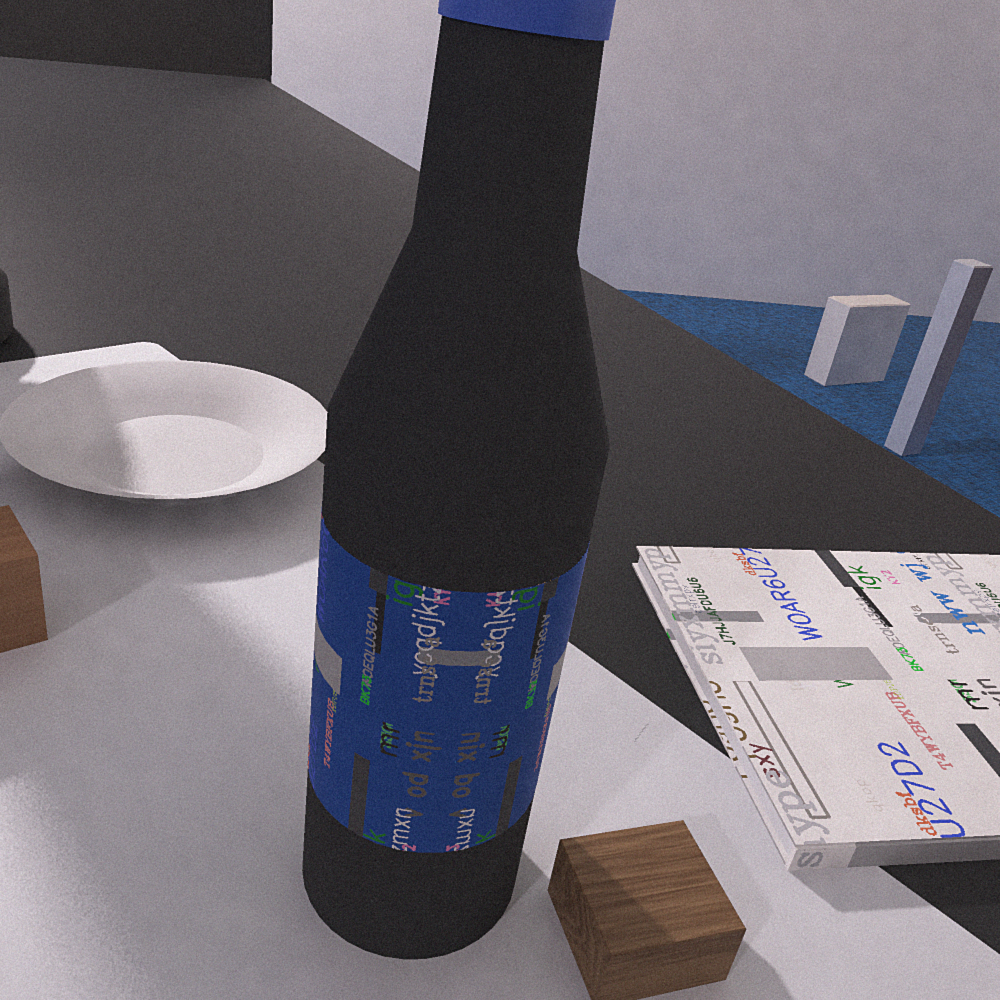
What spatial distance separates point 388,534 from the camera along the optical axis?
0.185 meters

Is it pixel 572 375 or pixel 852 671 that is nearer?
pixel 572 375

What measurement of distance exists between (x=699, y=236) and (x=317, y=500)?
3.107 meters

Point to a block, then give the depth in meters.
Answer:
[643,912], 0.240 meters

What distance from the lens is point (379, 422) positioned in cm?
18.0

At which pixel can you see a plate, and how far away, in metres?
[165,430], 0.465 metres

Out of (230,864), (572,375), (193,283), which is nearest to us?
(572,375)

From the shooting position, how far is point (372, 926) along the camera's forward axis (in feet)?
0.784

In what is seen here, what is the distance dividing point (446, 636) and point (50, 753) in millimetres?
162

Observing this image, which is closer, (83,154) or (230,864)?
(230,864)

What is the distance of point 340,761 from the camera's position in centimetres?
22.0

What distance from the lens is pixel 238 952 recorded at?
239 millimetres

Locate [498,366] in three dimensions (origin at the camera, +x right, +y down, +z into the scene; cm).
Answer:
(0.0, -2.4, 17.3)

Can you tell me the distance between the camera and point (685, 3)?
2918 millimetres

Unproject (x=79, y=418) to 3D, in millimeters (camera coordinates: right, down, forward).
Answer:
(-199, -39, 452)

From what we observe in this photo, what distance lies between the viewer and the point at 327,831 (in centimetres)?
23.4

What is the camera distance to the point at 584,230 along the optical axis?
3224mm

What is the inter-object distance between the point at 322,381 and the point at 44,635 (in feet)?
0.848

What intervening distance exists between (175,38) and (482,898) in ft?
5.291
